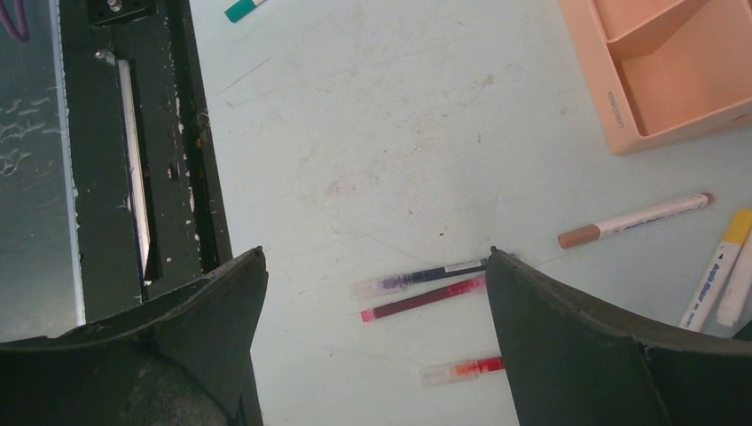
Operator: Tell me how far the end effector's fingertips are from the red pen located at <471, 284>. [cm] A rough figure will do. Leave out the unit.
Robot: 19
